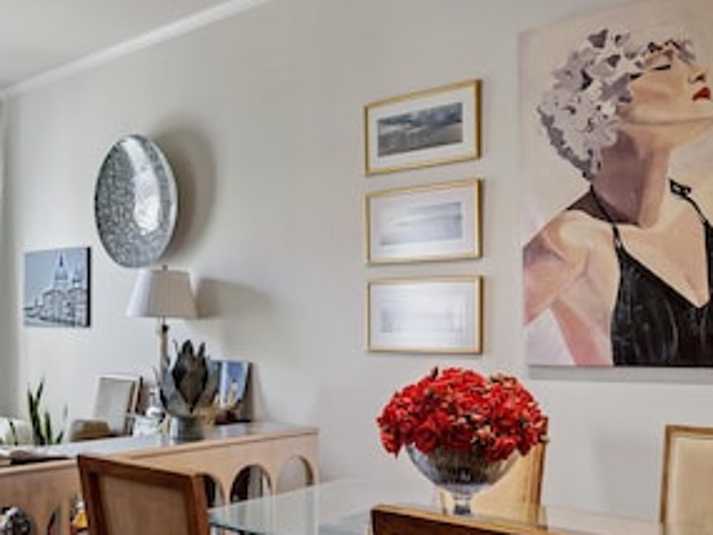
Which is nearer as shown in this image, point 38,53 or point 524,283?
point 524,283

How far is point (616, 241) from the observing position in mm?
3443

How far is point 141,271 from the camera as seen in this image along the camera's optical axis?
17.4 ft

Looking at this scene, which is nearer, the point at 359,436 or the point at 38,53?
the point at 359,436

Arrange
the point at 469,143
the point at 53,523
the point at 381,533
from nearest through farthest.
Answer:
the point at 381,533 → the point at 53,523 → the point at 469,143

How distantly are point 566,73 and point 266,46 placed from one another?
71.0 inches

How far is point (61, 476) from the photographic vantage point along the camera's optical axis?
291 centimetres

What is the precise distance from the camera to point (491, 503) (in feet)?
9.43

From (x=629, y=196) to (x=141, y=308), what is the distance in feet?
8.59

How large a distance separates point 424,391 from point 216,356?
278 cm

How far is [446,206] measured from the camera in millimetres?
3949

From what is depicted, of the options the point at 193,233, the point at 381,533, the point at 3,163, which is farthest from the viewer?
the point at 3,163

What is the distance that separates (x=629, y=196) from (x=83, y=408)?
152 inches

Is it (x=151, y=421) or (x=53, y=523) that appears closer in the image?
(x=53, y=523)

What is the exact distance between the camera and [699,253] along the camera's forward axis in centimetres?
327

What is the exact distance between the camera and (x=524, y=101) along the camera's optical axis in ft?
12.2

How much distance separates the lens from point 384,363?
13.6 feet

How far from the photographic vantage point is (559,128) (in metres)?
3.60

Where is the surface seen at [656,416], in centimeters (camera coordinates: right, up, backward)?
(110, -56, -337)

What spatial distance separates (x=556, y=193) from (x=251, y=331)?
6.20ft

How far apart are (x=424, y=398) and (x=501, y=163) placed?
1765 mm

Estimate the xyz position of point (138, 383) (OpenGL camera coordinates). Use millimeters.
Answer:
(-1343, -718, -5185)

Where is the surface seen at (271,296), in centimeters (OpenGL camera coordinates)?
(-47, -16, -466)
